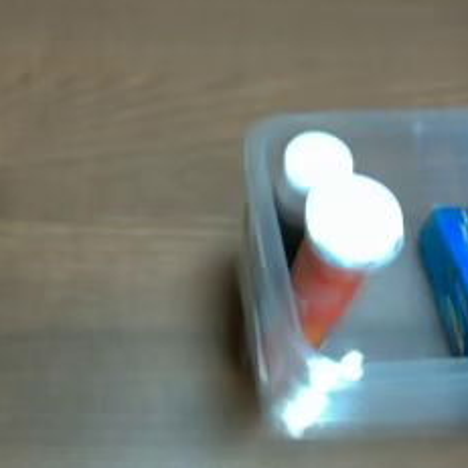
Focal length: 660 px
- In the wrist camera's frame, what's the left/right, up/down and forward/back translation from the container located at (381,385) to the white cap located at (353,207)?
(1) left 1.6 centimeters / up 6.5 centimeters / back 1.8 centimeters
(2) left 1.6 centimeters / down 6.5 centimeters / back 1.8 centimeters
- 1
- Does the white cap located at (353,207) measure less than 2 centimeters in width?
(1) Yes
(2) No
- 2
